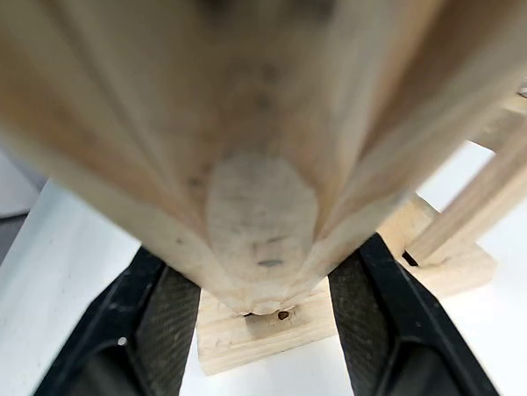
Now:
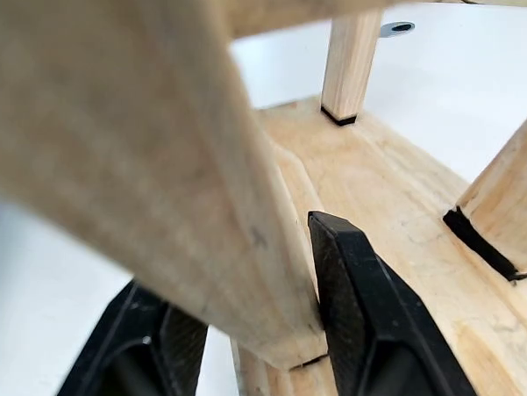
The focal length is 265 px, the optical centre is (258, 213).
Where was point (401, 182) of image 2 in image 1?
hidden
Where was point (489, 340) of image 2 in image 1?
out of view
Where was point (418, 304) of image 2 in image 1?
on the gripper
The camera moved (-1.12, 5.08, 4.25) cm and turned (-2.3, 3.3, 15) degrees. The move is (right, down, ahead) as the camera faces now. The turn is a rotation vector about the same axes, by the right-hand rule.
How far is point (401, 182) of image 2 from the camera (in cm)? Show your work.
Match in image 1: hidden, so can't triangulate
Depth ≈ 17.6 cm
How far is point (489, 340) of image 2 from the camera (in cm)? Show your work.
Match in image 1: out of view, so can't triangulate
Depth ≈ 10.9 cm
